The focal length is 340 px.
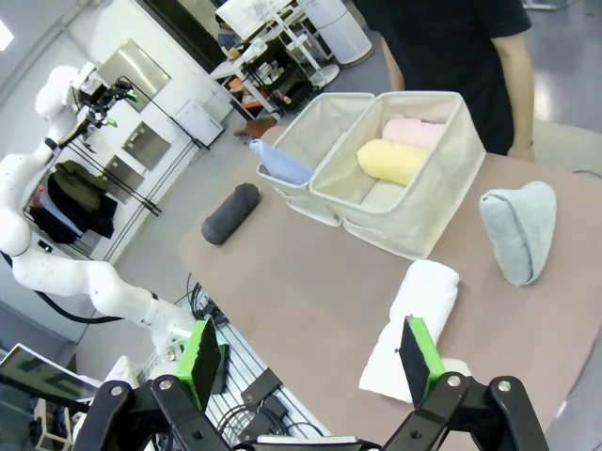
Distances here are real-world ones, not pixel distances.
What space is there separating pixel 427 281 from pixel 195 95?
14.166ft

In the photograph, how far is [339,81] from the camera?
3.154 m

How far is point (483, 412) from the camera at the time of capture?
0.273ft

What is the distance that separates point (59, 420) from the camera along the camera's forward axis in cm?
211.1

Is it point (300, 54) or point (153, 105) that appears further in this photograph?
point (153, 105)

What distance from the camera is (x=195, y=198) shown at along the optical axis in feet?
11.723

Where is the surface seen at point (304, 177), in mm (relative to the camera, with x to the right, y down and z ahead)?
(5, -129, 763)

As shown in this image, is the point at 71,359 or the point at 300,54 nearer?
the point at 300,54

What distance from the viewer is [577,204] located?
17.13 inches

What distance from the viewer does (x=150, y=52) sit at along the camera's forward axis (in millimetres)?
3522

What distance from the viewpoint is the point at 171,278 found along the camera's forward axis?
2.925m

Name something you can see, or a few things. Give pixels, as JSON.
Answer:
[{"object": "white roll", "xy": [419, 310]}]

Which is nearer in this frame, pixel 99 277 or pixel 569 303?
pixel 569 303

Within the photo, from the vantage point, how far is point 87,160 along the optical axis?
352.1 centimetres

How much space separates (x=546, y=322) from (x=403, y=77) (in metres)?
0.666

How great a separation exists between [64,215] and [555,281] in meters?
4.263

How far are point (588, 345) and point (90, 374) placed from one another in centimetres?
416.3

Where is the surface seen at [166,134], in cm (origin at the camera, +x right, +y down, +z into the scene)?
(-174.4, -127.8, 402.9)
